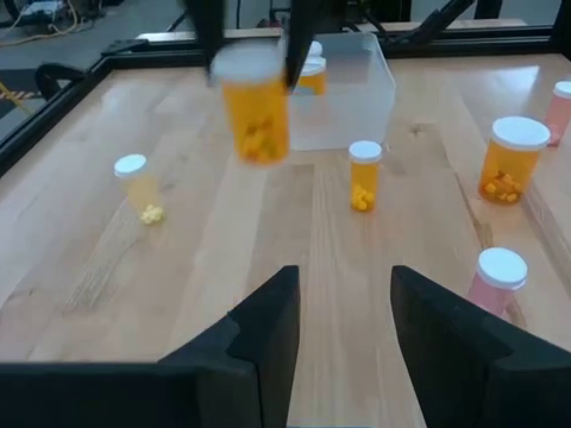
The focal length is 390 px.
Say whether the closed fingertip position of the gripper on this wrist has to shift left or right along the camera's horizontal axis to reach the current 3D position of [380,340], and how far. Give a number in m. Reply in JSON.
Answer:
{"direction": "right", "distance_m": 0.045}

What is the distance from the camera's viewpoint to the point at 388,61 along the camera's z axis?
0.59 metres

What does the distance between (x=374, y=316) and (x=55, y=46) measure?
159.60 inches

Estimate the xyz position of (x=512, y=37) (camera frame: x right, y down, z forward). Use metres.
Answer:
(0.356, -0.278, 0.579)

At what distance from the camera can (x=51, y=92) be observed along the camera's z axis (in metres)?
0.61

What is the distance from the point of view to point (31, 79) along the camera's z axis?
2.97 metres

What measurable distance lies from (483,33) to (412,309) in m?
0.66

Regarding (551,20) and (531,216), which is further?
(551,20)

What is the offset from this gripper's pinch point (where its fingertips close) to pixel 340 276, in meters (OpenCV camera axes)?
(0.025, 0.028, 0.185)

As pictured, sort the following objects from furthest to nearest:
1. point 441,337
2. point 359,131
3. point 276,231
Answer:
point 359,131, point 276,231, point 441,337

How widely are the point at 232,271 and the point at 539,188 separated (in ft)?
0.95

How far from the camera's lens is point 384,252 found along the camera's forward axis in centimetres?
30.6

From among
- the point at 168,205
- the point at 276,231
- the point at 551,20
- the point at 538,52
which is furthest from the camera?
the point at 551,20

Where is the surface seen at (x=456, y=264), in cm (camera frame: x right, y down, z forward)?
(13.2, 3.9, 28.9)

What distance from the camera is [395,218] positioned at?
0.33 metres

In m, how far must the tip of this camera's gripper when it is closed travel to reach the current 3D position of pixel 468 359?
0.05

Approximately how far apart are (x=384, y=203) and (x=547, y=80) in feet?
1.14

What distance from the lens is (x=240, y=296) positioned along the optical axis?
0.29m

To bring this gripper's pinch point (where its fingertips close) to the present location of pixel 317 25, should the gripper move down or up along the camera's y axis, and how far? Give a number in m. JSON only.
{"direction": "up", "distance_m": 0.125}

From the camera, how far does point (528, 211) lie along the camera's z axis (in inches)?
12.68

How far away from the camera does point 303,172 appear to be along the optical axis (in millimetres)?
396

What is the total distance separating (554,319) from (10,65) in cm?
396.7

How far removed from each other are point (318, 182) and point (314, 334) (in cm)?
16.7

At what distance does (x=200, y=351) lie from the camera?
0.06 metres

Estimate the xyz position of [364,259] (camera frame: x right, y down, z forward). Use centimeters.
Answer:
(6.3, 3.7, 30.3)

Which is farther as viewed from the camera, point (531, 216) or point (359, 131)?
point (359, 131)
